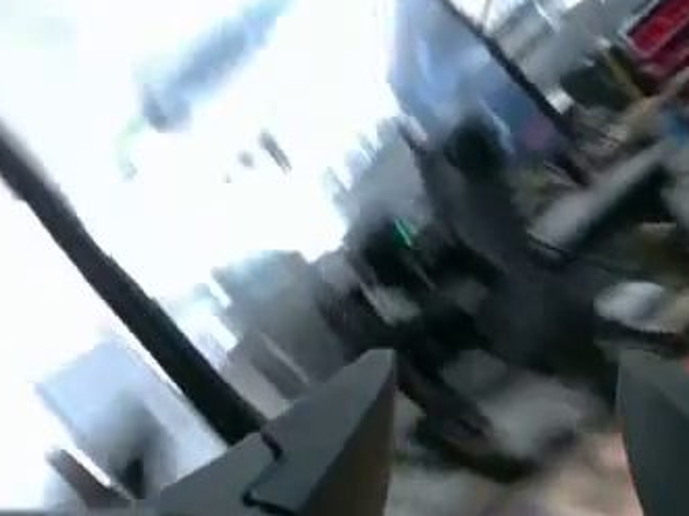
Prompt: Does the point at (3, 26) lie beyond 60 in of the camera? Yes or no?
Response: yes

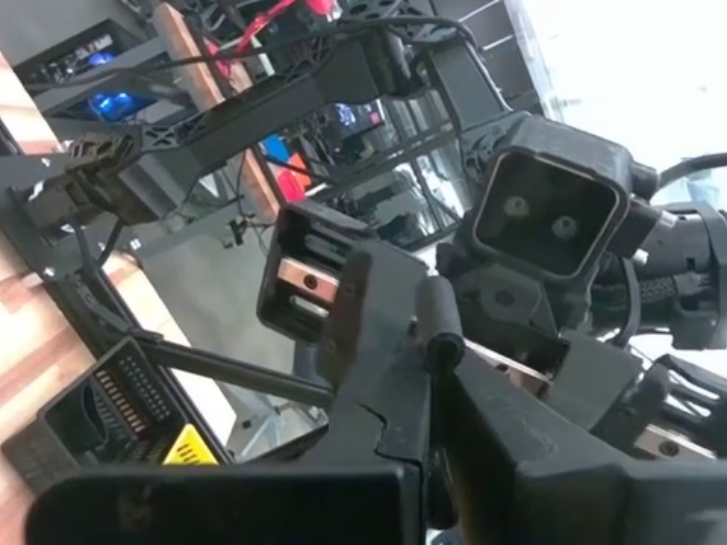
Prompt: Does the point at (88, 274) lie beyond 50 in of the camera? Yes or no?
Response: no

